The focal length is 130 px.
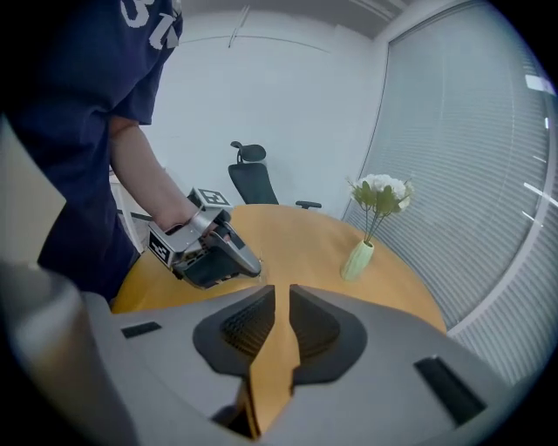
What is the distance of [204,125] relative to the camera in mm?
934

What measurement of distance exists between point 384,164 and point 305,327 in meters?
1.04

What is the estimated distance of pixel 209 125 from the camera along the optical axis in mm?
940

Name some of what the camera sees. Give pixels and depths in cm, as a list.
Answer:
- table (296,245): 44.5 cm

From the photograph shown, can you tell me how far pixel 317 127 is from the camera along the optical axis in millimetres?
989

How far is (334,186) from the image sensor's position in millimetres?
1238

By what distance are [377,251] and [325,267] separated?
1.095 feet

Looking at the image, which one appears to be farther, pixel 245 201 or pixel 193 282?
pixel 245 201

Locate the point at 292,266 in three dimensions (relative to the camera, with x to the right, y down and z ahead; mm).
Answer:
(30, 128, 354)

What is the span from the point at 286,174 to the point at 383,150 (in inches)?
32.29

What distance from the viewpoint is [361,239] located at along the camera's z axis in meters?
0.57

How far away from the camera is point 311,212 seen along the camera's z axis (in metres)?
0.75

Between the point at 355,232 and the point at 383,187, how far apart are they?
1.546ft

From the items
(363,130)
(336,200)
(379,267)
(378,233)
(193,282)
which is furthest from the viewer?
(336,200)

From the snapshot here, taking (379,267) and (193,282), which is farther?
(379,267)

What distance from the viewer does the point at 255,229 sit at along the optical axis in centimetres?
47.6

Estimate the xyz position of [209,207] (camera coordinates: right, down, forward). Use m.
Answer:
(-0.120, -0.022, 0.203)

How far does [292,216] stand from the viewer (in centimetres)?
64.1
